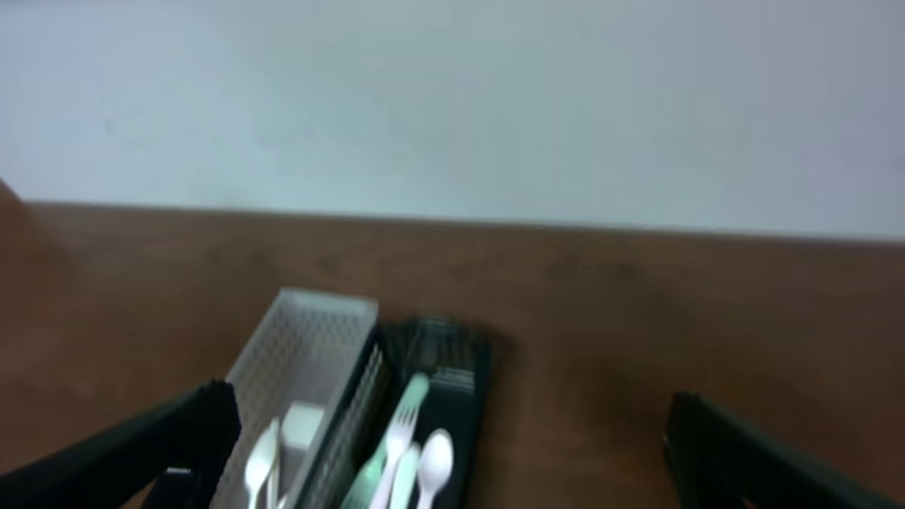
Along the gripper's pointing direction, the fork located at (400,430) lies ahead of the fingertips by 274 millimeters.
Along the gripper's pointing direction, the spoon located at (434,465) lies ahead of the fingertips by 241 millimeters.
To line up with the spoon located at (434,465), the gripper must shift left.
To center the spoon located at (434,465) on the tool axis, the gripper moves 14 millimeters left and 296 millimeters down.
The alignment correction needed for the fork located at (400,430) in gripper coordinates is 50 millimeters left and 285 millimeters down.
